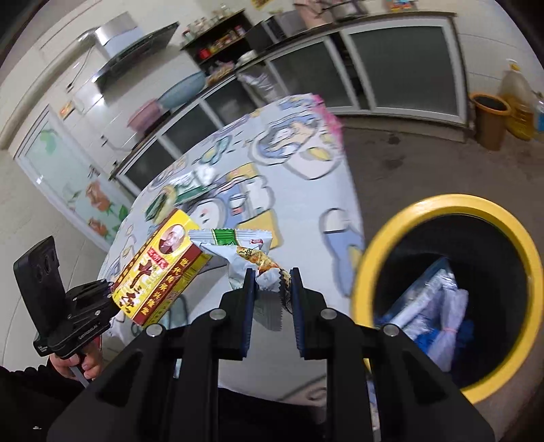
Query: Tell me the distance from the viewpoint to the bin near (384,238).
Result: 24.1 centimetres
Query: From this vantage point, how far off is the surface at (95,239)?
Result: 169.6 centimetres
